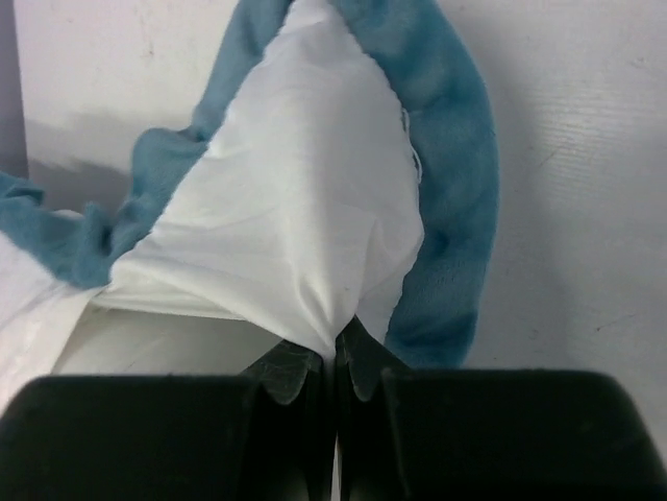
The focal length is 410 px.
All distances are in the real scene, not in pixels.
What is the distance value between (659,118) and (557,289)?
0.097 m

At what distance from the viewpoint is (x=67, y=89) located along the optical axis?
47.5 centimetres

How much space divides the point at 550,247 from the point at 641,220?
0.043 metres

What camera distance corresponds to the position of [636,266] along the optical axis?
0.206 m

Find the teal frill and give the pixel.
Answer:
(448, 209)

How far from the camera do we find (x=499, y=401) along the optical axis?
3.1 cm

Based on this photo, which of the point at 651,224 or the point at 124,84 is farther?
the point at 124,84

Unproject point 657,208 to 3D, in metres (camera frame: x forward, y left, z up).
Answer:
(0.197, -0.161, 0.020)

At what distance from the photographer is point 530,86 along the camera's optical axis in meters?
0.216

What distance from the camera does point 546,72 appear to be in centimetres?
21.1

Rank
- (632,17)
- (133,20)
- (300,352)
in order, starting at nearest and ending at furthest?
(300,352) → (632,17) → (133,20)

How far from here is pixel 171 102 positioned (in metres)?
0.377

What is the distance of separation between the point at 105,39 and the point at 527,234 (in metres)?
0.436

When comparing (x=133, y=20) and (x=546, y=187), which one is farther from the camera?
(x=133, y=20)

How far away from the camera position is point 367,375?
0.077 meters

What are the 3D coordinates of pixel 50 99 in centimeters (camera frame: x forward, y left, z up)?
(50.2, 34.6, 18.5)

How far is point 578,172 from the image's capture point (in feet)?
0.694

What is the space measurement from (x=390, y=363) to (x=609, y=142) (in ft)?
0.625
